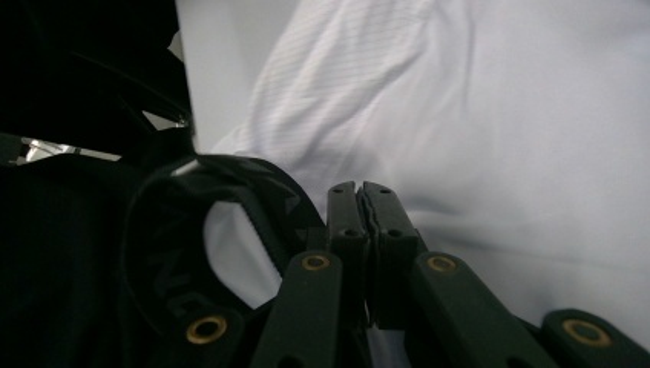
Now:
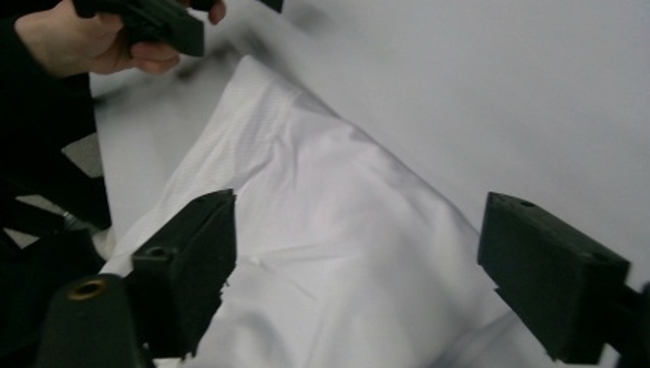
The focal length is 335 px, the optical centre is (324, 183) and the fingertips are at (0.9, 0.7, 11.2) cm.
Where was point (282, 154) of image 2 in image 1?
[446, 39]
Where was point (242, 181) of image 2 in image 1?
[370, 94]
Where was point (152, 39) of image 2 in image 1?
out of view
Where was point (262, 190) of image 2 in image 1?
[405, 109]
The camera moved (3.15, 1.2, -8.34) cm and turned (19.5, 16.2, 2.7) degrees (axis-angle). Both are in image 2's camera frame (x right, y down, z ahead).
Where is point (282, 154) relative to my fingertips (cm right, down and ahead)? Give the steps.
Same point in image 1: (446, 39)
Lens distortion: small
Without the rotation = (446, 39) rotated by (-19.5, -16.2, -2.7) degrees = (337, 163)
Disparity in x = 337 - 282 = 55 px
Pixels from centre = 337 - 324 = 13 px
Depth = (focal length * move right - pixels from centre * move ahead) / disparity = (335 * 3.15 - 13 * (-8.34)) / 55 = (1055.25 - (-108.42)) / 55 = 1163.67 / 55 = 21.2 cm
Right of the camera = (x - centre x) * depth / focal length = (282 - 324) * 21.2 / 335 = -2.7 cm
Down from the camera = (y - centre y) * depth / focal length = (154 - 183) * 21.2 / 335 = -1.8 cm
Offset = (right, down, depth) - fingertips = (-2.7, -1.8, 21.2) - (0.9, 0.7, 11.2) = (-3.6, -2.5, 10.0) cm
Would closing now pinch that exact spot? no
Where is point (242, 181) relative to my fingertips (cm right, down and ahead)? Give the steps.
Same point in image 1: (370, 94)
Lens distortion: small
Without the rotation = (370, 94) rotated by (-19.5, -16.2, -2.7) degrees = (272, 211)
Disparity in x = 272 - 242 = 30 px
Pixels from centre = 272 - 324 = -52 px
Depth = (focal length * move right - pixels from centre * move ahead) / disparity = (335 * 3.15 - (-52) * (-8.34)) / 30 = (1055.25 - 433.68) / 30 = 621.57 / 30 = 20.7 cm
Right of the camera = (x - centre x) * depth / focal length = (242 - 324) * 20.7 / 335 = -5.1 cm
Down from the camera = (y - centre y) * depth / focal length = (181 - 183) * 20.7 / 335 = -0.1 cm
Offset = (right, down, depth) - fingertips = (-5.1, -0.1, 20.7) - (0.9, 0.7, 11.2) = (-6.0, -0.8, 9.5) cm
Would closing now pinch that exact spot? no
